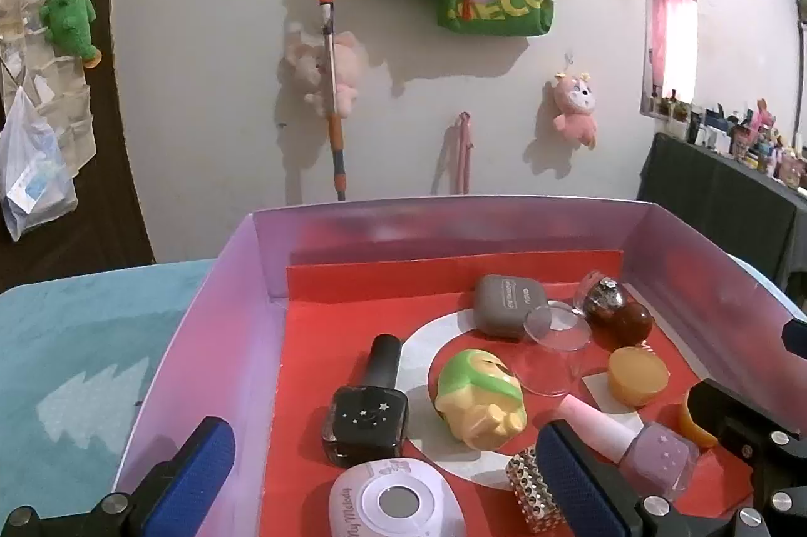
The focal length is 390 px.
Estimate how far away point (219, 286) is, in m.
0.17
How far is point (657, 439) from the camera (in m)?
0.14
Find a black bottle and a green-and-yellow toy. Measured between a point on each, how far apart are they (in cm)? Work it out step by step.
Black bottle: at (367, 419), depth: about 16.0 cm
Green-and-yellow toy: at (478, 399), depth: about 15.1 cm
Difference across the image: about 4.7 cm
Depth difference = 16.0 - 15.1 = 0.9 cm
Distance = sqrt(difference across the image^2 + depth difference^2) = sqrt(4.7^2 + 0.9^2) = 4.8 cm
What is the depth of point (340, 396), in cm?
17.1
